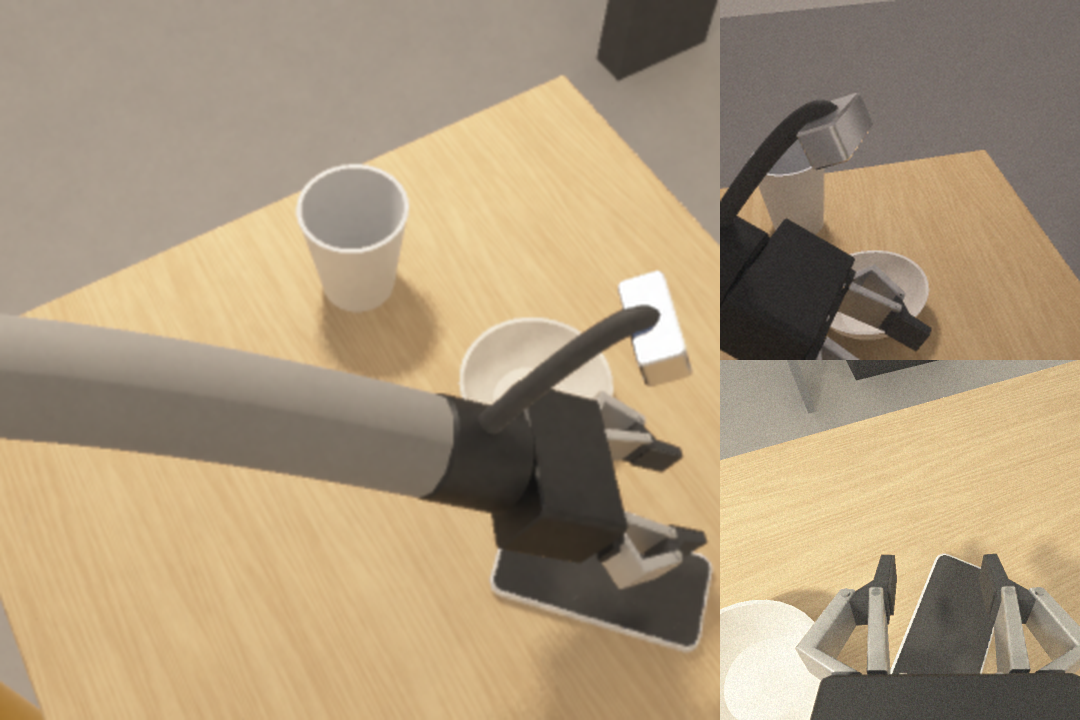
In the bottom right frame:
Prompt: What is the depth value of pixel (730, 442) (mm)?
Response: 1381

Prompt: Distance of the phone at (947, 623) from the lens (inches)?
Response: 8.8

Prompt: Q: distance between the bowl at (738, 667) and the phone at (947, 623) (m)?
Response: 0.166

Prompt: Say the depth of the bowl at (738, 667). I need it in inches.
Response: 8.6

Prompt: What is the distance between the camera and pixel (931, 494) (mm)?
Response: 276

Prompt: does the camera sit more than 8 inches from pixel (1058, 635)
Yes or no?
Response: no

